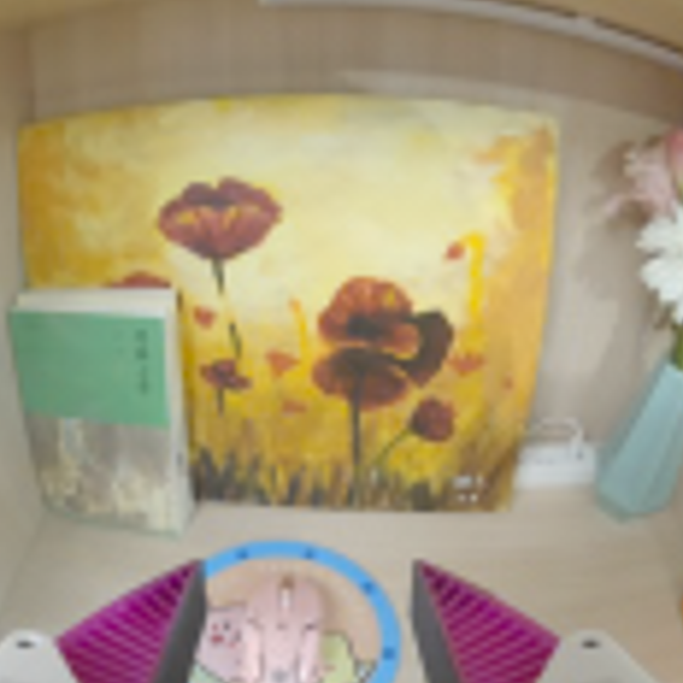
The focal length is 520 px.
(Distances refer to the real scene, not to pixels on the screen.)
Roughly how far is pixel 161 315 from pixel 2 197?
20.2 cm

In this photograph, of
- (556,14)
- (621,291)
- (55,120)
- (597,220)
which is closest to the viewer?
(556,14)

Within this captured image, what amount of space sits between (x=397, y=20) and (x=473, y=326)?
28.2 cm

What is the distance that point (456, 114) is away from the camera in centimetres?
38.8

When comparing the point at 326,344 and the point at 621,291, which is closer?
the point at 326,344

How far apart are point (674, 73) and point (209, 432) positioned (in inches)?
24.13

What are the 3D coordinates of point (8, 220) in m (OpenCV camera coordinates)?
(-0.314, -0.121, 0.409)

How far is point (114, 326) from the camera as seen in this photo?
0.414 metres

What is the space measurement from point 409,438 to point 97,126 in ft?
1.356

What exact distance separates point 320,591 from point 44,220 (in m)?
0.441

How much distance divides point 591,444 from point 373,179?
1.420 ft

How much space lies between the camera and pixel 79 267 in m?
0.444

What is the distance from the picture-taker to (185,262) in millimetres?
440

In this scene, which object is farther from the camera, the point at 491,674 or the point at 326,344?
the point at 326,344

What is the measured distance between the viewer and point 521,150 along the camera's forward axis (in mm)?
394

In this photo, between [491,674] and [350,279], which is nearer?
[491,674]

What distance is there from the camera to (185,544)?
0.477 metres

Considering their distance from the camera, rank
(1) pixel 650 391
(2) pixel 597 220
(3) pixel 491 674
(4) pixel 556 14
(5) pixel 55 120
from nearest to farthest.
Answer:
(3) pixel 491 674 → (4) pixel 556 14 → (5) pixel 55 120 → (1) pixel 650 391 → (2) pixel 597 220

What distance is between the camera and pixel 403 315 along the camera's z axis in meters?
0.447

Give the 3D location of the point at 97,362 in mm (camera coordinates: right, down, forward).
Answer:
(-218, 17, 426)

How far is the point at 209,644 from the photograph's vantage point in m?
0.381

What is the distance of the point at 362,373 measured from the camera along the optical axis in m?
0.467

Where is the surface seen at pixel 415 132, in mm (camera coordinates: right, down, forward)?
(62, -171, 395)
